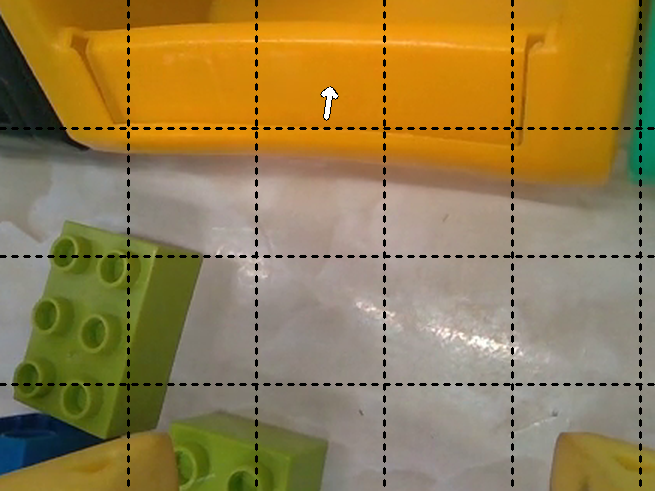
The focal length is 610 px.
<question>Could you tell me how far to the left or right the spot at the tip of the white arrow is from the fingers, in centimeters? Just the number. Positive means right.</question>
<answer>-0.6</answer>
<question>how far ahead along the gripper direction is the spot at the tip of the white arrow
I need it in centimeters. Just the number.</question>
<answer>4.6</answer>
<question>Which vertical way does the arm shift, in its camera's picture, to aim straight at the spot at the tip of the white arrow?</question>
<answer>up</answer>
